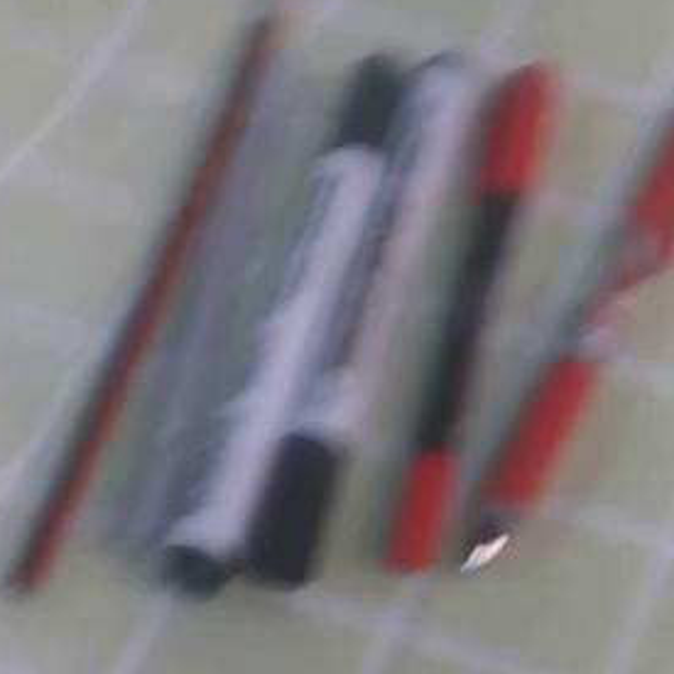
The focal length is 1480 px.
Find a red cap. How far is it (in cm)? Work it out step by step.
Position in the image: (525, 111)
Opposite edges: (488, 122), (551, 134)
Size in pixels = sqrt((551 - 488)^2 + (134 - 122)^2) = 64 px
Actual size: about 1.6 cm
Distance from the camera = focal length * actual size / size in pixels = 1480 * 1.6 / 64 = 37.0 cm
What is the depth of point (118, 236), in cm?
36.4
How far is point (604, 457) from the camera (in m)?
0.33
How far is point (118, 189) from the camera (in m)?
0.37
